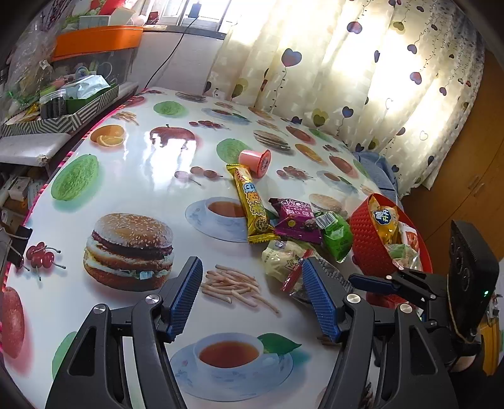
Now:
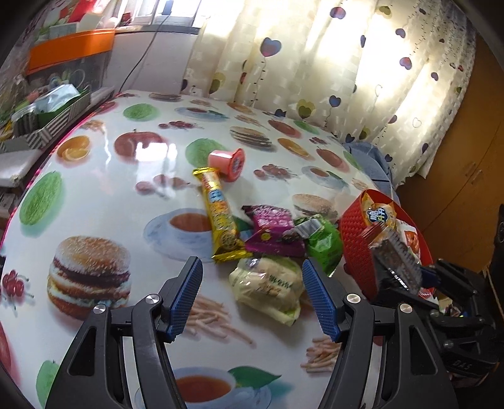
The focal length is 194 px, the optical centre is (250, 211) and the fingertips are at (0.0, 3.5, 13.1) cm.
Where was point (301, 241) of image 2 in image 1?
[319, 231]
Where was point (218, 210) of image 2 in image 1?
[252, 199]
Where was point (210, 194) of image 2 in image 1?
[244, 186]
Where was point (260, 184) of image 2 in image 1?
[282, 182]
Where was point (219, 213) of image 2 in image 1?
[253, 201]
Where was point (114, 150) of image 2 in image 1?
[150, 141]
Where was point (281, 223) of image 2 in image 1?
[304, 213]
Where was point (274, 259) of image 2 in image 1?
[297, 243]
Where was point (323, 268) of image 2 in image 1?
[337, 253]
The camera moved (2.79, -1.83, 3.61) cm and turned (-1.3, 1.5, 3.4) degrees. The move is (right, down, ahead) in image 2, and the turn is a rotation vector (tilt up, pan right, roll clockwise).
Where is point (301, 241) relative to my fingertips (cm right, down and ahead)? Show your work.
Match in image 1: (319, 231)
Lens distortion: small
Without the rotation = (319, 231) rotated by (1.3, -1.5, -3.4) degrees = (314, 222)
Parallax in y = 222 − 241 = -19 px
Pixels from centre = 222 − 211 = 11 px
Depth = (focal length × move down − pixels from centre × move ahead) / parallax = (194 × (-1.83) − 11 × 3.61) / (-19) = (-355.02 − 39.71) / (-19) = -394.73 / (-19) = 20.8 cm
Right of the camera ≈ 5.7 cm
Down from the camera ≈ 3.4 cm
Offset = (right, down, depth) − fingertips = (5.7, 3.4, 20.8) − (0.0, 3.5, 13.1) = (5.7, -0.1, 7.7) cm
Is that point where the fingertips would close? no
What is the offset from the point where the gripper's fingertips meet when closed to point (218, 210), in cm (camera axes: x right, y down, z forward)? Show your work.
Match in image 1: (252, 199)
Lens distortion: small
Without the rotation = (252, 199) rotated by (1.3, -1.5, -3.4) degrees = (246, 195)
Parallax in x = 246 − 218 = 28 px
Pixels from centre = 246 − 250 = -4 px
Depth = (focal length × move right − pixels from centre × move ahead) / parallax = (194 × 2.79 − (-4) × 3.61) / 28 = (541.26 − (-14.44)) / 28 = 555.7 / 28 = 19.8 cm
Right of the camera = (x − centre x) × depth / focal length = (218 − 250) × 19.8 / 194 = -3.3 cm
Down from the camera = (y − centre y) × depth / focal length = (210 − 211) × 19.8 / 194 = -0.1 cm
Offset = (right, down, depth) − fingertips = (-3.3, -0.1, 19.8) − (0.0, 3.5, 13.1) = (-3.3, -3.6, 6.7) cm
Is that point where the fingertips would close? no
